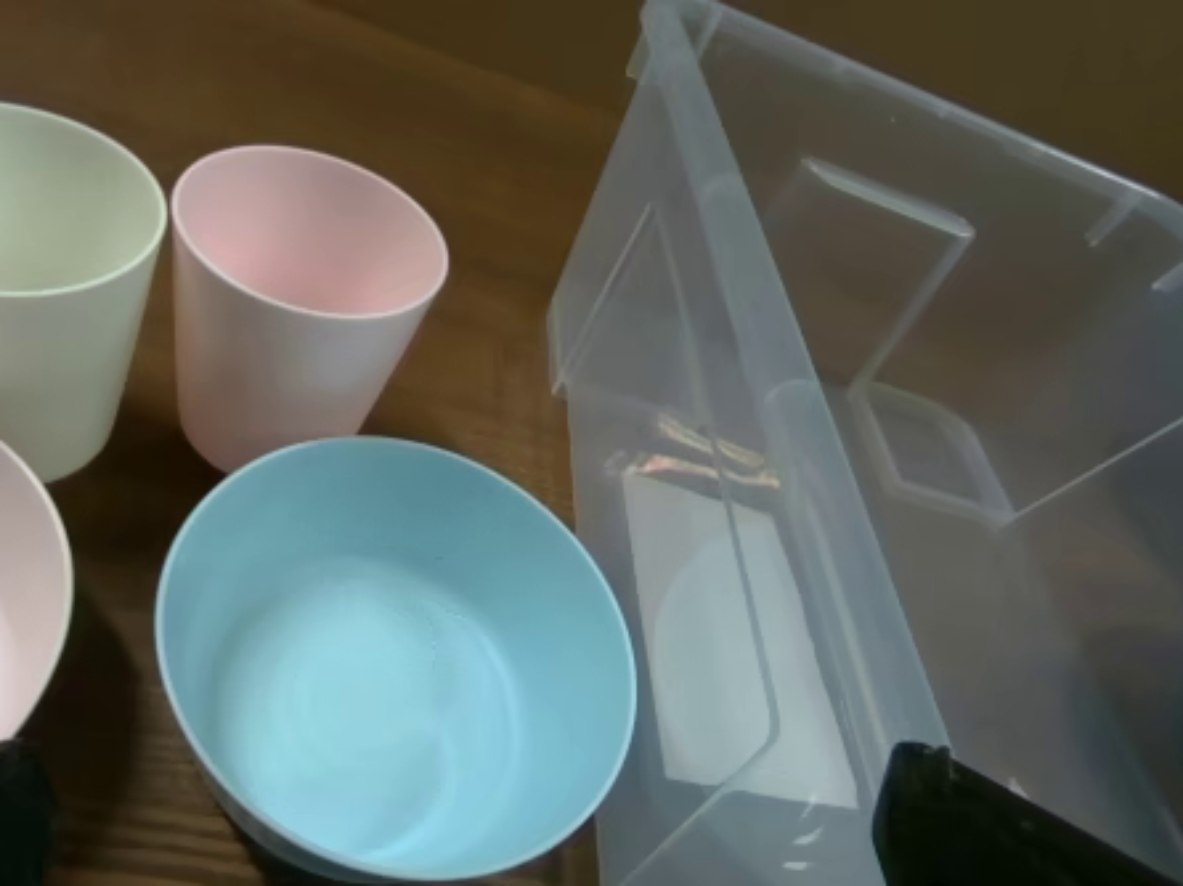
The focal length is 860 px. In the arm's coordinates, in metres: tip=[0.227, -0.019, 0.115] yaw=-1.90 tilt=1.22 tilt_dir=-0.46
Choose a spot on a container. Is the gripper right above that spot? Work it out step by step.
Container: pixel (919, 346)
Going straight down, the gripper lands: below the picture
Gap right in the picture ≈ 0.271 m
Gap up in the picture ≈ 0.298 m
Picture right, in the arm's axes = (cos(yaw), sin(yaw)) = (cos(-1.90), sin(-1.90)) = (-0.323, -0.946)
Picture up, in the arm's axes = (-sin(yaw), cos(yaw)) = (0.946, -0.323)
Move = gap right × picture right + gap up × picture up = 0.271 × (-0.323, -0.946) + 0.298 × (0.946, -0.323) = (0.194, -0.353) m
New position = tip + move = (0.227, -0.019) + (0.194, -0.353) = (0.421, -0.372) m
Distance to move = √(0.194² + (-0.353)²) = 0.403 m
Lined up (within 0.02 m)? 0.403 ≥ 0.02, so no
